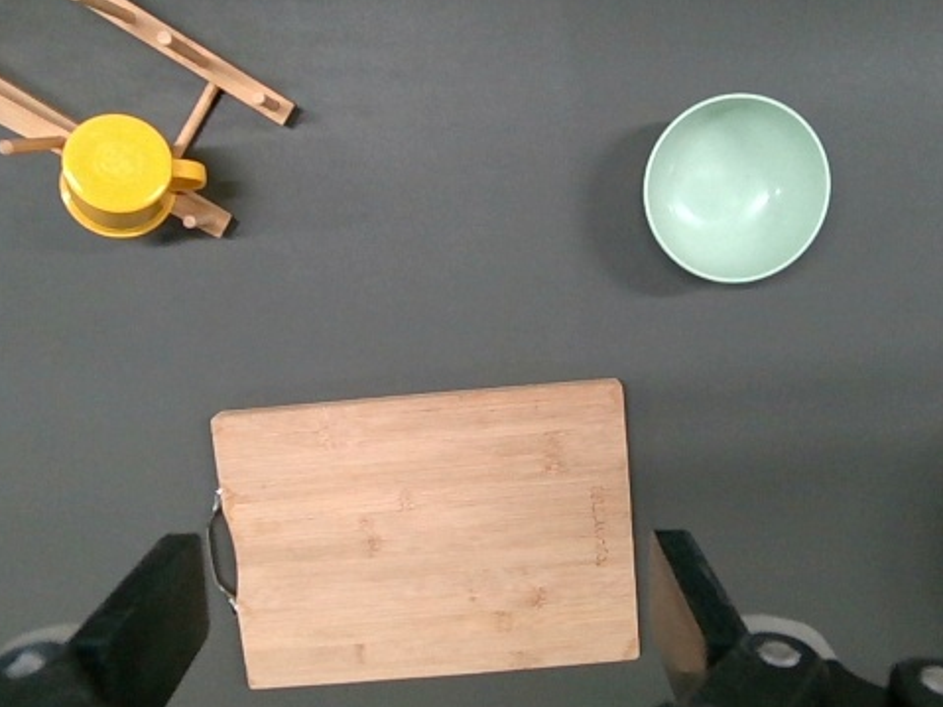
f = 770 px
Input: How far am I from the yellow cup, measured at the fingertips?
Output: Approx. 42.3cm.
